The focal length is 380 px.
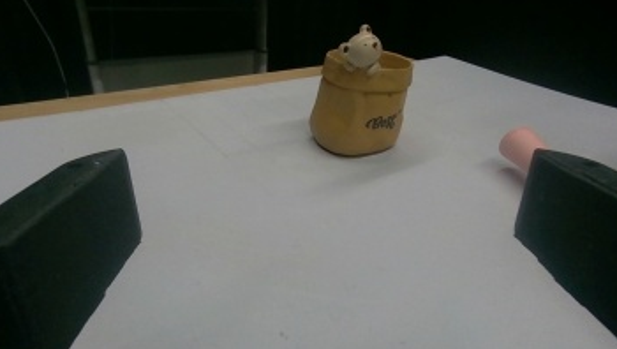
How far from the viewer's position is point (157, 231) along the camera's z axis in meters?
0.232

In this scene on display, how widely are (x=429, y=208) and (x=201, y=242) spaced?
6.43 inches

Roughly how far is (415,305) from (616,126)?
1.446 ft

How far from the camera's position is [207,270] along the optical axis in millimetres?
208

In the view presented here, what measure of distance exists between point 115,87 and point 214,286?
164.0 cm

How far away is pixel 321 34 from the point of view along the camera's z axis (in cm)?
196.5

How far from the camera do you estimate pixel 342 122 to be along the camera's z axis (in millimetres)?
322

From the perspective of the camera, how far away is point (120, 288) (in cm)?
19.2

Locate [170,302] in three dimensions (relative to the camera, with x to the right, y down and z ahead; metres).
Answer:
(-0.069, 0.064, 0.188)

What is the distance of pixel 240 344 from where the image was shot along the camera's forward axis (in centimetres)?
17.1

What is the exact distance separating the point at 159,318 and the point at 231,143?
19.1 cm

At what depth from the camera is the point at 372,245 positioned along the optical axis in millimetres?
240

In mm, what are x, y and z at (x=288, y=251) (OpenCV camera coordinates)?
(-12, 46, 228)

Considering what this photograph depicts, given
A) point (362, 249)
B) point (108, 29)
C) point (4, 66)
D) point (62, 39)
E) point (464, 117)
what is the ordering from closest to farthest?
point (362, 249) < point (464, 117) < point (4, 66) < point (62, 39) < point (108, 29)

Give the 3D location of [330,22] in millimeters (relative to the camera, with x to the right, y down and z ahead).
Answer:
(111, -769, 1956)

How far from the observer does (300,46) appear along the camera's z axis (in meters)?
1.938

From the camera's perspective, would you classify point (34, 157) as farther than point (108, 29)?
No

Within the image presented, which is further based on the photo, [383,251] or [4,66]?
[4,66]

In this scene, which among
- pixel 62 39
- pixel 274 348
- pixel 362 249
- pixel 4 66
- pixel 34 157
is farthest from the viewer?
pixel 62 39

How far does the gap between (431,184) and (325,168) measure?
0.088 meters

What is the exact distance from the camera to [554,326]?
196mm

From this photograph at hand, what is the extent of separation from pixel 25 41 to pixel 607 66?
1672 millimetres

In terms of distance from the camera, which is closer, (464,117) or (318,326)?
(318,326)
